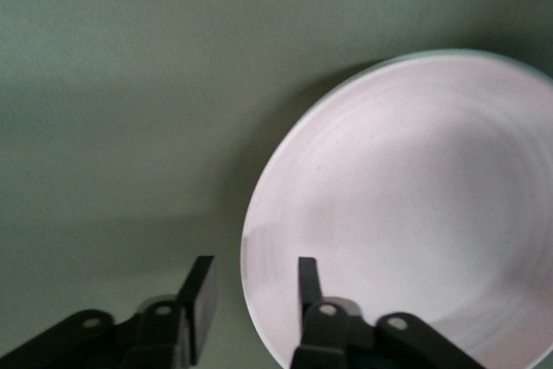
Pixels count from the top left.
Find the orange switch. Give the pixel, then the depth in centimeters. No orange switch in view, so I can't say.
By how much, and which way, is the pink plate seen at (430, 213) off to the side of the gripper (centimeters)? Looks like 9.3cm to the right.
